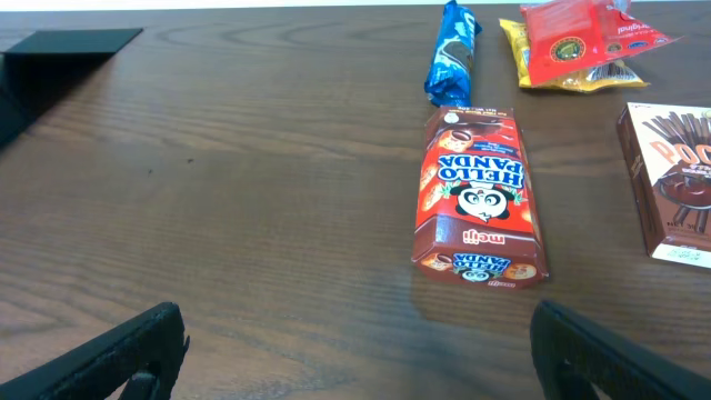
To point right at the blue packet at <451, 67>, I need to shift 3.6 inches right and 1.7 inches up.
Ignoring sideways offset, the brown Pocky box at <672, 177> is ahead of the fingertips along the gripper's pointing direction by 6.2 inches.
The left-right offset of the red Hello Panda box at <478, 200> with respect to the end effector is 3.1 inches right.
For the fingertips to be even with the blue packet at <451, 67>, the arm must advance 11.4 inches.
The red Hello Panda box at <478, 200> appears at a camera distance of 9.0 inches.
Laterally, the brown Pocky box at <672, 177> lies away from the gripper tips by 8.6 inches right.
